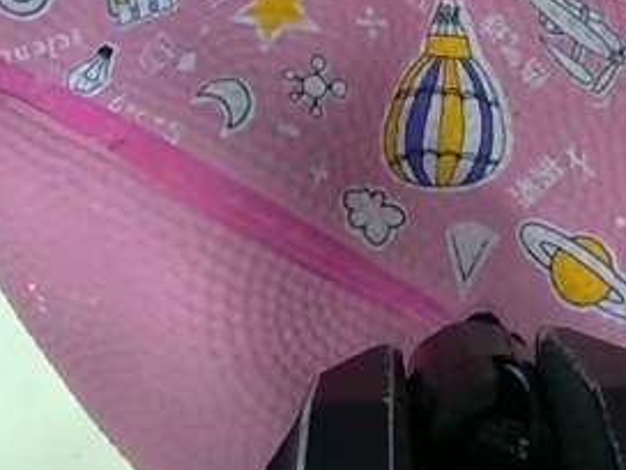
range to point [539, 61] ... 0.118 m
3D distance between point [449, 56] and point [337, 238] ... 0.029 m
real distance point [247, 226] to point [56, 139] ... 0.027 m
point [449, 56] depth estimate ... 0.123 m
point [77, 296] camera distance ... 0.120 m
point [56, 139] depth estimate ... 0.120 m
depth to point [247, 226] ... 0.120 m
